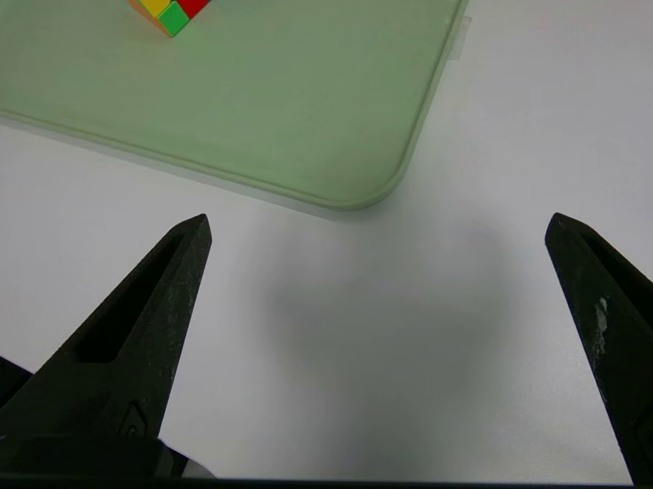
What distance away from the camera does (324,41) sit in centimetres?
27.1

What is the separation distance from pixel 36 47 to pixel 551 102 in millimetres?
363

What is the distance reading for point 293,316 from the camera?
0.745 ft

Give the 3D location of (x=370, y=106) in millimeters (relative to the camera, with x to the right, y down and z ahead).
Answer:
(25, -78, 249)

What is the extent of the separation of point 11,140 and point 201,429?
252 millimetres

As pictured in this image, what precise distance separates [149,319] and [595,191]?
0.680 feet

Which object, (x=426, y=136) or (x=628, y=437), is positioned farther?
(x=426, y=136)

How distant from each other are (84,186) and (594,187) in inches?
11.70

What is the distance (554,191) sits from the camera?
0.693 feet

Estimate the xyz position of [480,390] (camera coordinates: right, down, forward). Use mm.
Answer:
(69, 66, 194)

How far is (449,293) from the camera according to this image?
0.210 m

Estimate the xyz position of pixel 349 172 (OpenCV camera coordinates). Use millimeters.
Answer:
(13, -39, 241)

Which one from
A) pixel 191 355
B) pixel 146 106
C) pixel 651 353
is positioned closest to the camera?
pixel 651 353

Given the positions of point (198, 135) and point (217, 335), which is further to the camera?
point (198, 135)

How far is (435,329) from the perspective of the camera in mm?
207

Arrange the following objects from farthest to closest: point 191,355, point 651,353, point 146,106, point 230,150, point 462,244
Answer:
point 146,106
point 230,150
point 191,355
point 462,244
point 651,353

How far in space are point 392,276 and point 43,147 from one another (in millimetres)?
259

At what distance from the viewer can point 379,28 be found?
0.863 ft

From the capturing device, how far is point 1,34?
354 mm

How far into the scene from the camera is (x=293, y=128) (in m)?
0.258

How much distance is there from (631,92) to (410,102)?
4.33 inches

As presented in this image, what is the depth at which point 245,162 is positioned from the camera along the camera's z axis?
0.854 feet

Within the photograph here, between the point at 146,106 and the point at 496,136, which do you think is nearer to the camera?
the point at 496,136
